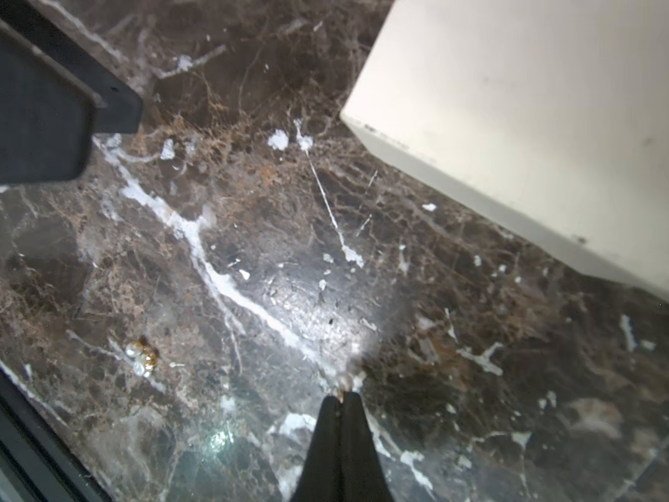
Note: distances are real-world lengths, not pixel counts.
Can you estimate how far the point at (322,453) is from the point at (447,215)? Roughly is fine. approx. 8 cm
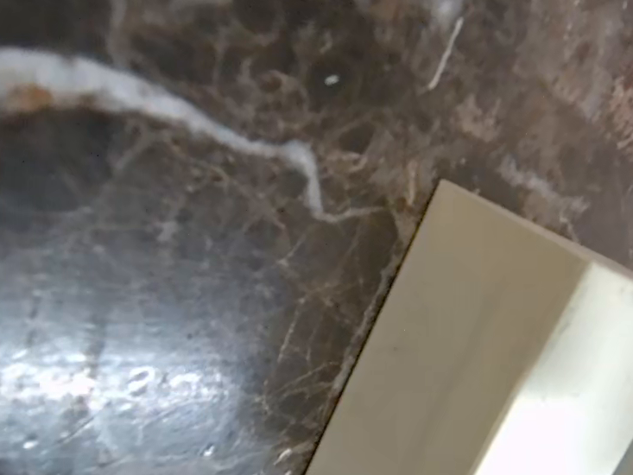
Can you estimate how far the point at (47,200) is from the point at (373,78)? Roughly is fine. approx. 5 cm
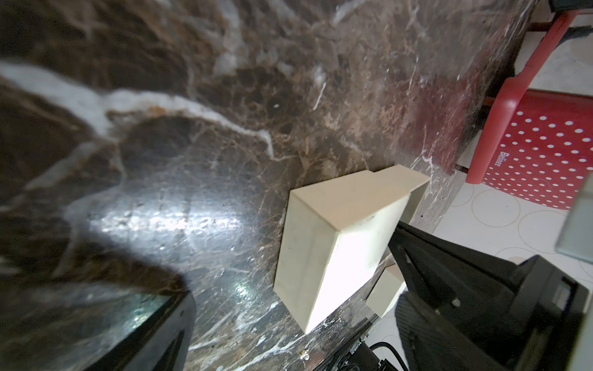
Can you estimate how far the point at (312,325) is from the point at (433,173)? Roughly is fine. approx. 30 cm
